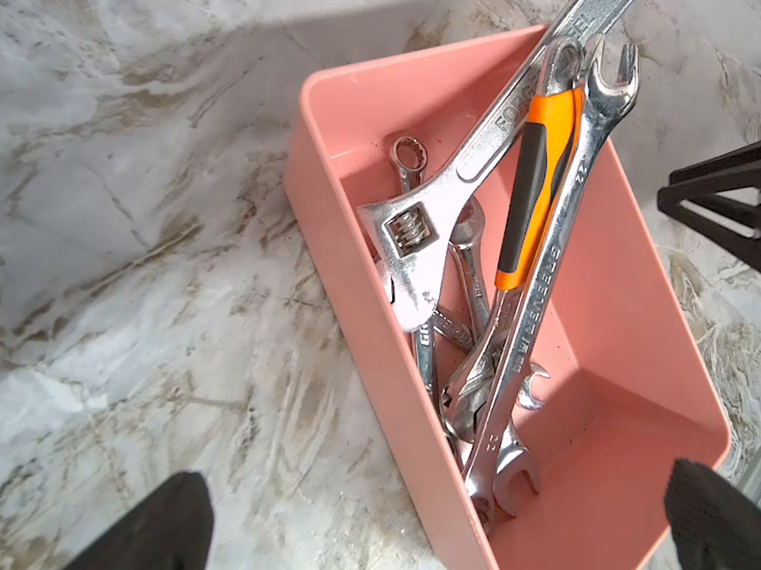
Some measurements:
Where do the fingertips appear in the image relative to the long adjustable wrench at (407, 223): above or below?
below
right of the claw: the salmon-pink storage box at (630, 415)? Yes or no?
yes
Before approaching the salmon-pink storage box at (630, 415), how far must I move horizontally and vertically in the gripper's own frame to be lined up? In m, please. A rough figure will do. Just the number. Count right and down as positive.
0.12, 0.15
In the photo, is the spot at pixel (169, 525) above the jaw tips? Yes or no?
no
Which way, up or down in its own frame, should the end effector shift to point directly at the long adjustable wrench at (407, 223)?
down
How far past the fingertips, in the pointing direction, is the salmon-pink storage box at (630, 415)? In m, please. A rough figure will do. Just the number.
0.15
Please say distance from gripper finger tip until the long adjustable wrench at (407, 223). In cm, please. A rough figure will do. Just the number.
15
